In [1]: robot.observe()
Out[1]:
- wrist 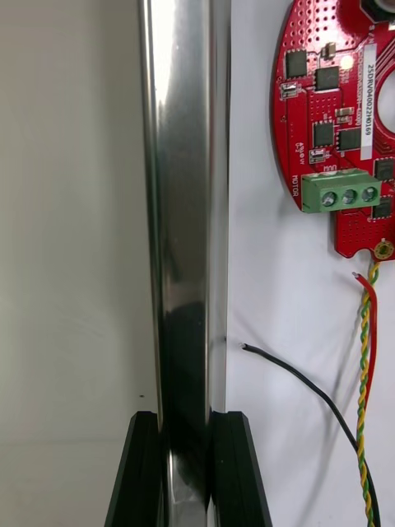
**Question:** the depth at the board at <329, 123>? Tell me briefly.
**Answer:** Depth: 4.2 inches.

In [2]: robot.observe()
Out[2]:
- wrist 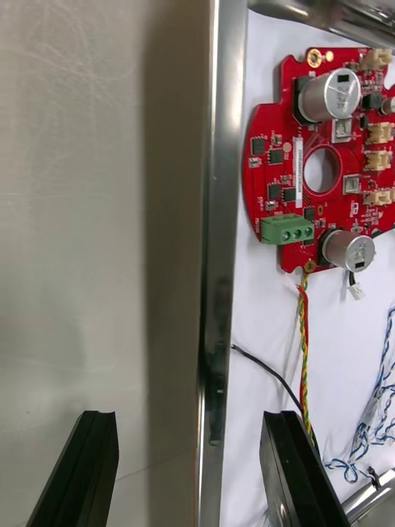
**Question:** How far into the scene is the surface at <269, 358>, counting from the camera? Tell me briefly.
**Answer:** That's 6.4 inches.

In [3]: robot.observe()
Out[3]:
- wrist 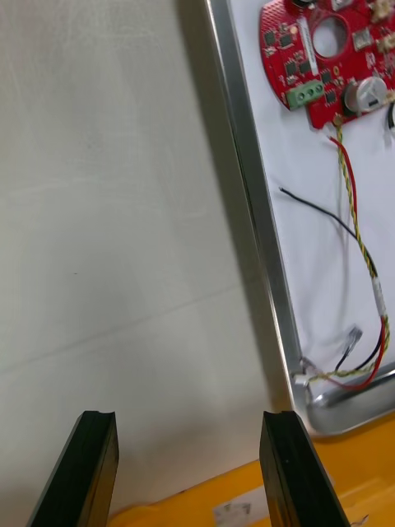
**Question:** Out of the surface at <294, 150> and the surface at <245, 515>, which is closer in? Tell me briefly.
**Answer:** I'd say the surface at <294, 150>.

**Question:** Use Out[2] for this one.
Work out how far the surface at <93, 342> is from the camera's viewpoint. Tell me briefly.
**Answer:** Looks like 4.6 inches.

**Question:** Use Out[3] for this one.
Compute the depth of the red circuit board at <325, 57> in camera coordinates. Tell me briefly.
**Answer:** The camera is 7.0 inches from the red circuit board at <325, 57>.

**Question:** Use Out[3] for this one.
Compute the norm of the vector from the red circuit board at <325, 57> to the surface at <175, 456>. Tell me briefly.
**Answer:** roughly 11.6 inches

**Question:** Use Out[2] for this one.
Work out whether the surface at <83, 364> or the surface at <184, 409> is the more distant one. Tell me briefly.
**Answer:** The surface at <184, 409>, by depth.

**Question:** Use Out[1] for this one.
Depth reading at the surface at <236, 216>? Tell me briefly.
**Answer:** Approximately 4.5 inches.

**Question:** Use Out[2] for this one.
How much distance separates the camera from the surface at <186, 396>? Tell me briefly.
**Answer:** It's about 5.8 inches away.

